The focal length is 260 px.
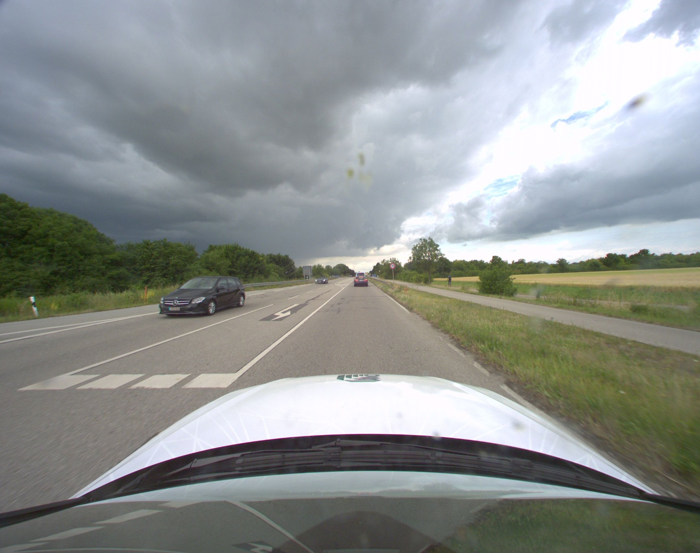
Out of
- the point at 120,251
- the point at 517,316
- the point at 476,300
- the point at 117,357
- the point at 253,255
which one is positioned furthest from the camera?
the point at 253,255

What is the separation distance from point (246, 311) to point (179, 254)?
969 inches

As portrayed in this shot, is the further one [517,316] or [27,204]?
[27,204]

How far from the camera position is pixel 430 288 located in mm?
27763

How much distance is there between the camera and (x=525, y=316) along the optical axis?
8.87m

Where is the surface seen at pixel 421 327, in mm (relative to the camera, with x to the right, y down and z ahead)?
(1854, 1462, 7329)

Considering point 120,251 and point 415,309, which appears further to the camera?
point 120,251

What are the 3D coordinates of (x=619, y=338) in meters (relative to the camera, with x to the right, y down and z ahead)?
(5.71, 1.35, 5.66)

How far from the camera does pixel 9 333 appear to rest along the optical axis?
24.1ft

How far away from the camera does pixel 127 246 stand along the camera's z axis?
27549mm

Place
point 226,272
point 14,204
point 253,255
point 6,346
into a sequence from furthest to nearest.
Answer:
point 253,255, point 226,272, point 14,204, point 6,346

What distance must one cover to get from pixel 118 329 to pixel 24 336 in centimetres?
192

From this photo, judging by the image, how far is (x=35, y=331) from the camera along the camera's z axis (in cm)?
759

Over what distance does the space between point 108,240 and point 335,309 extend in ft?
108

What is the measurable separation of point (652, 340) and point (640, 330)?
4.23 feet

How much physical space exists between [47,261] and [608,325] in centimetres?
3289

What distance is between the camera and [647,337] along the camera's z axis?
234 inches

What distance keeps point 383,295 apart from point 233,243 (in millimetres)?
31988

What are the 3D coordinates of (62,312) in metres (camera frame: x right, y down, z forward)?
(-14.29, 1.83, 12.81)

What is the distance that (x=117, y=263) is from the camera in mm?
26594

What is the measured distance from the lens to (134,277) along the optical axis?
26.2 metres

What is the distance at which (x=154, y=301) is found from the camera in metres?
16.9

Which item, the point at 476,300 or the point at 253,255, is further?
the point at 253,255
